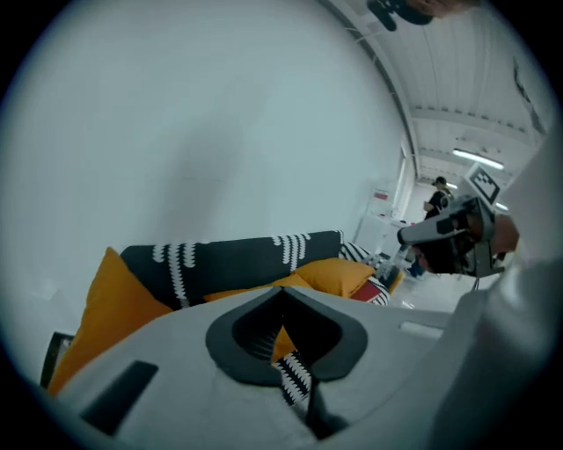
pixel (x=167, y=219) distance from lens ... 46 cm
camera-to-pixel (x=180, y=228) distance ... 50 cm
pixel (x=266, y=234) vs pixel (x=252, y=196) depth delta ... 12 cm
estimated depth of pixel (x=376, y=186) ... 137 cm
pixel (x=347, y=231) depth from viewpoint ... 138 cm
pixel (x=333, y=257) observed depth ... 113 cm
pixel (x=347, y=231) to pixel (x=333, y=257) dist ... 41 cm
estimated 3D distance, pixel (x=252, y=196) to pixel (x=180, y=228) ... 37 cm
